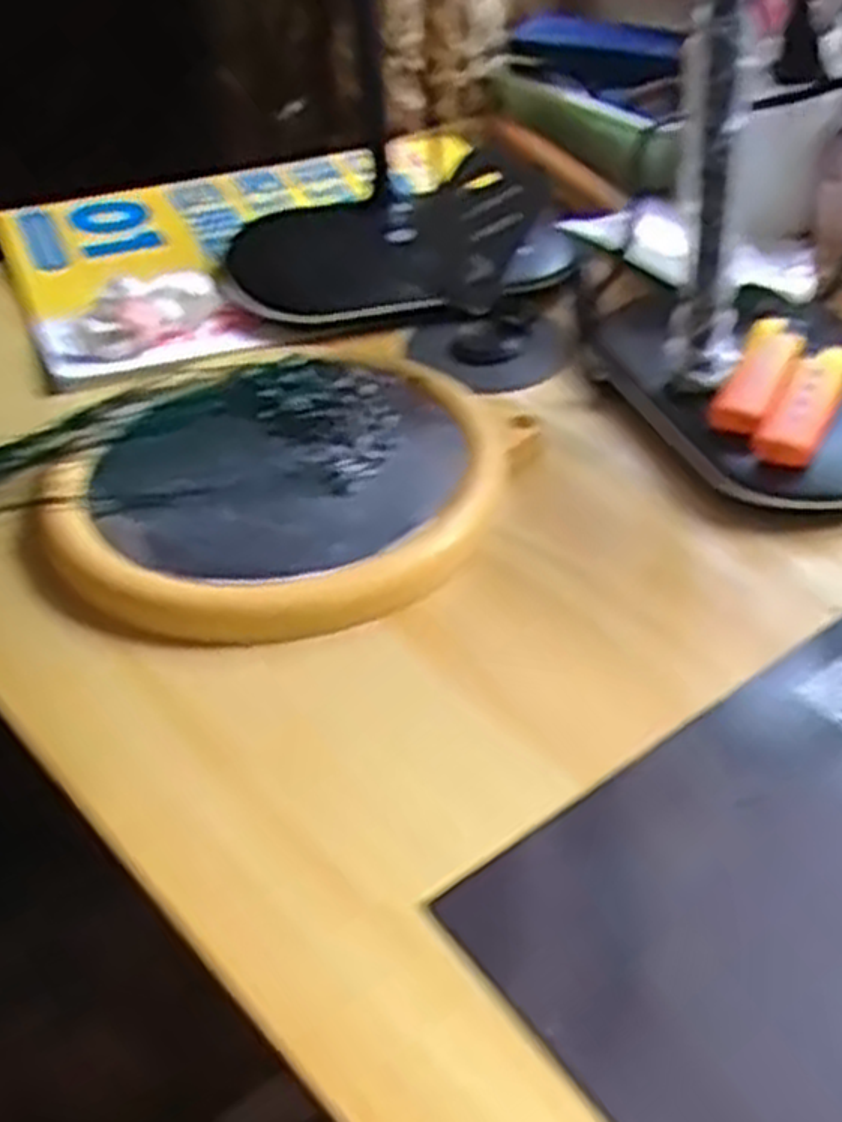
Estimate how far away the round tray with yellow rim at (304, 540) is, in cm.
48.7
